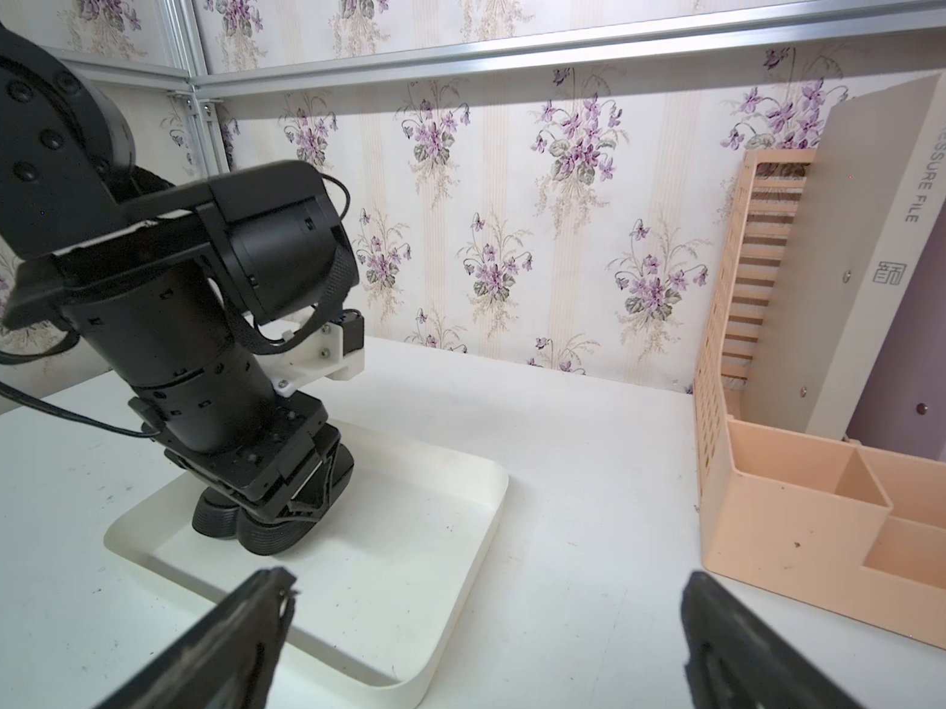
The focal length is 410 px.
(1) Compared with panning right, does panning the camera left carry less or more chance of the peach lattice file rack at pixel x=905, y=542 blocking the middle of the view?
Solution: less
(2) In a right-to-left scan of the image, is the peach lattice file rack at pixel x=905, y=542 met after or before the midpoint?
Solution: before
